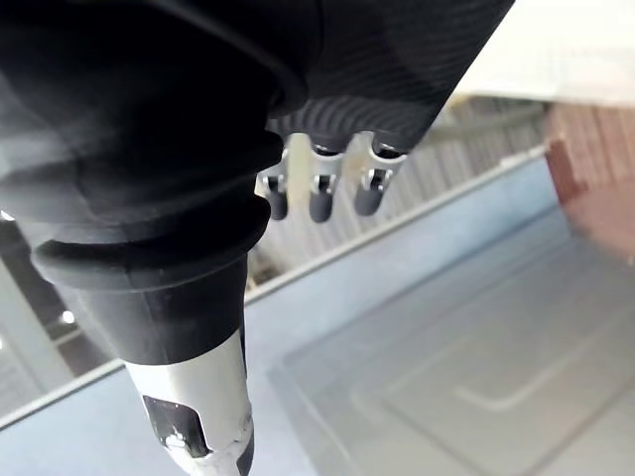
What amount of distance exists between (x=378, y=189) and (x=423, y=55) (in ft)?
0.342

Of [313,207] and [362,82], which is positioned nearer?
[362,82]

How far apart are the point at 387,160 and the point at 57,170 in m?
0.127

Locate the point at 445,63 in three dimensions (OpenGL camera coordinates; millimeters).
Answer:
(32, 44, -69)

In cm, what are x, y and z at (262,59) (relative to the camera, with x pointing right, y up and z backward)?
(-0.8, 3.1, -4.8)

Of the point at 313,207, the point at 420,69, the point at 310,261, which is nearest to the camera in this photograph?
the point at 420,69

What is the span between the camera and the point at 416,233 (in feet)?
1.948

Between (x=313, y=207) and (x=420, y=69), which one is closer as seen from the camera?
(x=420, y=69)

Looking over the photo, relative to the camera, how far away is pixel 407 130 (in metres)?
0.100

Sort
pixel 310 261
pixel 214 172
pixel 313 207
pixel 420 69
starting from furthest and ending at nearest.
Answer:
pixel 310 261
pixel 313 207
pixel 420 69
pixel 214 172

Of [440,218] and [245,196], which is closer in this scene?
[245,196]

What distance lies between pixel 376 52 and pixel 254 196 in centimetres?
4.0

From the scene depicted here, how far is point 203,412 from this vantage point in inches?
2.71

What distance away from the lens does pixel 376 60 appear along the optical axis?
0.217 ft

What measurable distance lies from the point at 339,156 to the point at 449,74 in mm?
82

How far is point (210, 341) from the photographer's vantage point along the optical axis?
6.3cm

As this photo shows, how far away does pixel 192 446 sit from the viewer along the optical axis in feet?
0.233

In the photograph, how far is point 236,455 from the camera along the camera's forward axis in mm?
79

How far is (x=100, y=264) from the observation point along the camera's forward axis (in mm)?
47

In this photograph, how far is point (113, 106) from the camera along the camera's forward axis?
1.46 inches

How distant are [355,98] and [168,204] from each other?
0.195 feet

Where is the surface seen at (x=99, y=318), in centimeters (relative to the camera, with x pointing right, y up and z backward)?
(-3.9, -1.3, -5.6)
